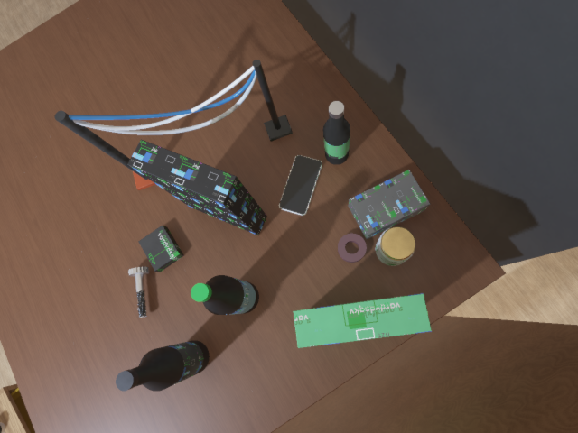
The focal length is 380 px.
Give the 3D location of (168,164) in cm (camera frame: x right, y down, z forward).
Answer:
(-21.8, -9.4, 68.4)

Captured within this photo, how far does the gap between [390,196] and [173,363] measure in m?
0.572

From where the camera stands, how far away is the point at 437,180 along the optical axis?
43.03 inches

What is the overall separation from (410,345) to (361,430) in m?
0.644

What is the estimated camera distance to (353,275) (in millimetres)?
893

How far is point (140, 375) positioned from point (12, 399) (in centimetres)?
116.7

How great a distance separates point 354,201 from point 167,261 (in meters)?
0.474

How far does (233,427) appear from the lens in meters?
0.849

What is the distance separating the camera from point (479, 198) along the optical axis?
3.080 feet

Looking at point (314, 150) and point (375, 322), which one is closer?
point (375, 322)

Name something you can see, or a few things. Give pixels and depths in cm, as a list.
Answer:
- bolt [140, 288]: 91.8 cm
- phone [300, 185]: 95.3 cm
- box [200, 185]: 66.7 cm

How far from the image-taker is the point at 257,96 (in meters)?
1.037

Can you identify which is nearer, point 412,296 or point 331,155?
point 412,296

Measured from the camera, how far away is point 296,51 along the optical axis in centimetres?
105.5

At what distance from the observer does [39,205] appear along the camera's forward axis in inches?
41.09

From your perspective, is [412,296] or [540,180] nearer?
[412,296]

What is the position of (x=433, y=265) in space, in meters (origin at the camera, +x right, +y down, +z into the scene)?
(0.335, 0.114, 0.876)

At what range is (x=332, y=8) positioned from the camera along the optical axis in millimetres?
1037
